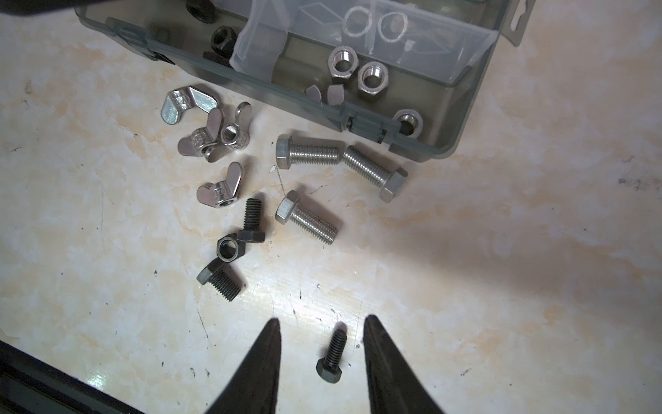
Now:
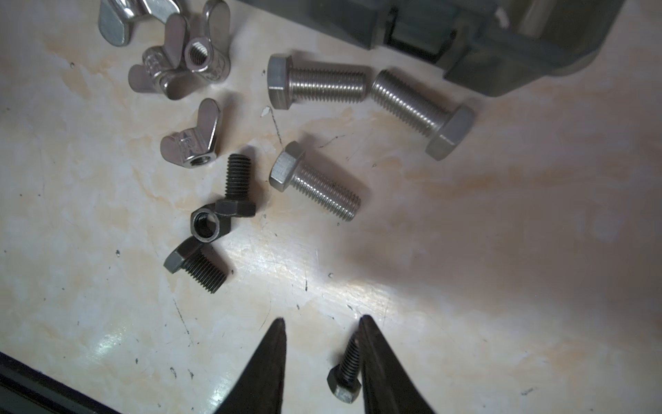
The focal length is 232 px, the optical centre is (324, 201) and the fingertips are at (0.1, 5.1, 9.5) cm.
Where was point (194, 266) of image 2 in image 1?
[218, 280]
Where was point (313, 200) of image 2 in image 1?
[305, 230]
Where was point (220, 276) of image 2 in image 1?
[235, 289]
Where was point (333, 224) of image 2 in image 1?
[320, 247]
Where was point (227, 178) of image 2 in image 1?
[245, 215]
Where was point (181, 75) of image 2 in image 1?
[218, 147]
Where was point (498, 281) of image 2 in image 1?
[436, 286]
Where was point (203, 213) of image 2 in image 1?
[226, 240]
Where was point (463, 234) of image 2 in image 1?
[410, 253]
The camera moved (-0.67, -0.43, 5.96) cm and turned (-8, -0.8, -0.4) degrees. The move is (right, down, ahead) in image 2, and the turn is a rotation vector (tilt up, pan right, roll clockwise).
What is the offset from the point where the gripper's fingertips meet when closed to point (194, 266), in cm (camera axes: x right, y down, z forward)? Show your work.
Match in image 1: (218, 280)
Lens distortion: small
With the camera's turn undone = (218, 280) rotated by (8, 0.8, 0.4) degrees = (225, 244)
Parallax in x = 225 - 194 = 31 px
Pixels from centre = 225 - 324 = -99 px
Depth = (focal length · move right - pixels from centre · move ahead) / parallax = (232 · (-0.67) - (-99) · 5.96) / 31 = (-155.44 - (-590.04)) / 31 = 434.6 / 31 = 14.0 cm
Right of the camera ≈ -7.8 cm
Down from the camera ≈ 3.6 cm
Offset = (right, down, depth) - fingertips = (-7.8, 3.6, 14.0) - (0.1, 5.1, 9.5) = (-7.9, -1.5, 4.5) cm
If I closed now, would that point be between the fingertips? no
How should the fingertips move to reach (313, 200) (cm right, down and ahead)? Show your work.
Match in image 1: (305, 230)
Lens distortion: small
With the camera's turn undone = (305, 230) rotated by (8, 0.8, 0.4) degrees = (308, 197)
Parallax in x = 308 - 313 = -5 px, too small to triangulate
Estimated depth ≈ 13.1 cm
Right of the camera = (x - centre x) · depth / focal length = (313 - 324) · 13.1 / 232 = -0.6 cm
Down from the camera = (y - centre y) · depth / focal length = (200 - 201) · 13.1 / 232 = -0.1 cm
Offset = (right, down, depth) - fingertips = (-0.6, -0.1, 13.1) - (0.1, 5.1, 9.5) = (-0.7, -5.2, 3.6) cm
If I closed now, would that point be between the fingertips? no
